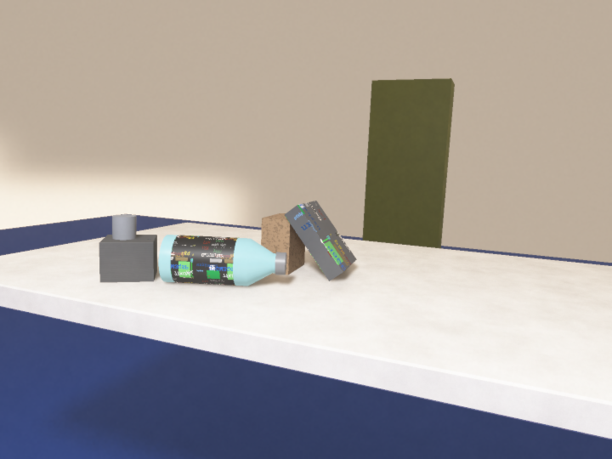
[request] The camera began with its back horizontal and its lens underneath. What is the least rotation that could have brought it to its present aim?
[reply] 82°
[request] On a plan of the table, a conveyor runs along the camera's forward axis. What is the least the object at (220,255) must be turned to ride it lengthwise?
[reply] 88°
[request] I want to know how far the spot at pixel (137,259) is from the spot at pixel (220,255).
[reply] 0.116 metres
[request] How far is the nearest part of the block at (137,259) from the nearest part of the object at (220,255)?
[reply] 0.016 metres
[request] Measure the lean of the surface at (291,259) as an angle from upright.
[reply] 0°
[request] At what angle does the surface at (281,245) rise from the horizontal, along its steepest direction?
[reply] 90°
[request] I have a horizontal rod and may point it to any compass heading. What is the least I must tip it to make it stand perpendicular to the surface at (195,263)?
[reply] 4°
